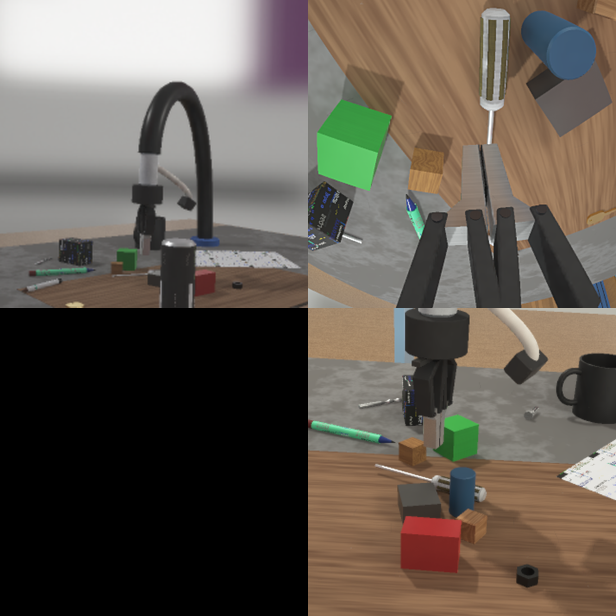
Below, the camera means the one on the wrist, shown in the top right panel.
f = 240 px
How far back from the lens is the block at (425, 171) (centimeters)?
18.0 cm, roughly.
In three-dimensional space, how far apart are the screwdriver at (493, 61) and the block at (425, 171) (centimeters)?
They're about 9.6 cm apart.
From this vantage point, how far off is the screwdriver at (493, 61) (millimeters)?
Roughly 130 mm from the viewpoint.
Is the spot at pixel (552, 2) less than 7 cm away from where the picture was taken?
no
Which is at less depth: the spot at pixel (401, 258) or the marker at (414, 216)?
The marker at (414, 216) is the nearer one.
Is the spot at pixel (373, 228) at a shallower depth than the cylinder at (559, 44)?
no
